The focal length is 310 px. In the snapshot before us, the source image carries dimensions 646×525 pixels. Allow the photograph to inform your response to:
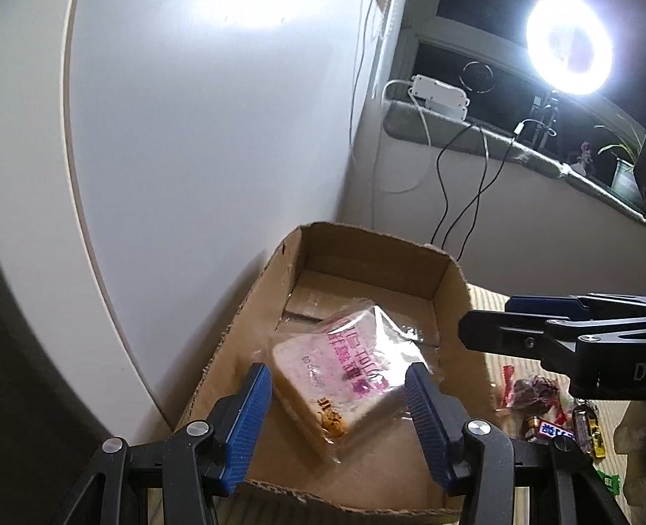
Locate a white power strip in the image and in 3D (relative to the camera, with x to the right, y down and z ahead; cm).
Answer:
[441,96], at (26.1, -38.5, 58.6)

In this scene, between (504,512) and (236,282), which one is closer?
(504,512)

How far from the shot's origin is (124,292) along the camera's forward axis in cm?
12.4

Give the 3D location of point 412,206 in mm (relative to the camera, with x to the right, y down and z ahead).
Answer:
(204, -130, 671)

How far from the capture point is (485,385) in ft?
0.56

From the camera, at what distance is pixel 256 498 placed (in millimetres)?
144

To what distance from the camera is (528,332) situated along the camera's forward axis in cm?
9.9

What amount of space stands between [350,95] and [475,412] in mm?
482

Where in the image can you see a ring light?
(569,42)

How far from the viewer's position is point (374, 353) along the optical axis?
212 mm

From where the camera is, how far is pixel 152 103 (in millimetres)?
106

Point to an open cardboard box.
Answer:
(463, 352)

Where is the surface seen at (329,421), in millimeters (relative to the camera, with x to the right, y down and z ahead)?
(3, 90, 156)

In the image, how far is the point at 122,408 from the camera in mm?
119

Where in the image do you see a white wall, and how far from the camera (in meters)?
(205,159), 0.164 meters

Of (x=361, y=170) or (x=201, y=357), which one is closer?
(x=201, y=357)

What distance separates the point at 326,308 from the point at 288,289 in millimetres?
42

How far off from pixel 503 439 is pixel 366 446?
14.4 cm

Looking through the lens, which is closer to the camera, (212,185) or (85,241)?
(85,241)

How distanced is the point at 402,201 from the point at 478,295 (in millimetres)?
361

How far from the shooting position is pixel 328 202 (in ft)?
1.77
